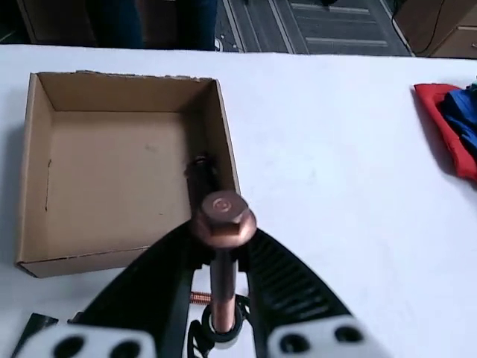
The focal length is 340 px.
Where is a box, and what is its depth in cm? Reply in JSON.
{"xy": [119, 164], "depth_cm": 32.7}
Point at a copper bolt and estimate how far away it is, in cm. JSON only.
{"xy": [223, 216], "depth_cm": 10.6}
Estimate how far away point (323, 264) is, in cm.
32.5
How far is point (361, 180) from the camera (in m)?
0.389
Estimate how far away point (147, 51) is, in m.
0.406
